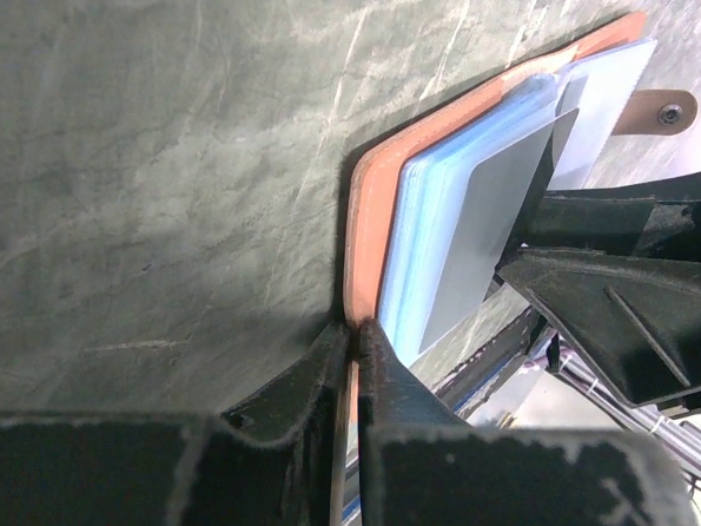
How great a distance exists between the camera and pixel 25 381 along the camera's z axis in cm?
8.0

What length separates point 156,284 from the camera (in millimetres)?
88

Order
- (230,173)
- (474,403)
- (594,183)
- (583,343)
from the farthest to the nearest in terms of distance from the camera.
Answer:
(474,403)
(594,183)
(583,343)
(230,173)

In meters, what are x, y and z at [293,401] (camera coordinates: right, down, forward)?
(-0.009, 0.023, 0.086)

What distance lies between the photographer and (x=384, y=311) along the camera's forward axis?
14.8cm

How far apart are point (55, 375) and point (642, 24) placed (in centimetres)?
23.6

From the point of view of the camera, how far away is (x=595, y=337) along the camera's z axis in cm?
18.7

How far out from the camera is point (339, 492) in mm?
101

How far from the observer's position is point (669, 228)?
181mm

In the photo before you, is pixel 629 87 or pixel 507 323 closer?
pixel 629 87

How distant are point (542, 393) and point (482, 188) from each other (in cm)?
104.6

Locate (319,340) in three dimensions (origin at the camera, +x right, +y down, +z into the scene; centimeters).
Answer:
(-0.7, 1.8, 12.1)

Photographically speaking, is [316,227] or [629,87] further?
[629,87]

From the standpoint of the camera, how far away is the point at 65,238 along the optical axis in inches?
2.81

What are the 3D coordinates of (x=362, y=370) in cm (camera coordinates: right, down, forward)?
(0.2, 2.1, 10.2)

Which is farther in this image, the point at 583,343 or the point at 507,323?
the point at 507,323

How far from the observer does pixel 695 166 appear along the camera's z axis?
2.154ft

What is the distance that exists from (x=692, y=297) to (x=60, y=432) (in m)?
0.181

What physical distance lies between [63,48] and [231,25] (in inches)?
0.89

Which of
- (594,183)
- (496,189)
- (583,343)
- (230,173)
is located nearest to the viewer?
(230,173)

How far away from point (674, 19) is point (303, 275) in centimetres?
24.5

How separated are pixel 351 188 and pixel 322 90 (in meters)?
0.027

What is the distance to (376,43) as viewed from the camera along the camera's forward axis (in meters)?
0.095
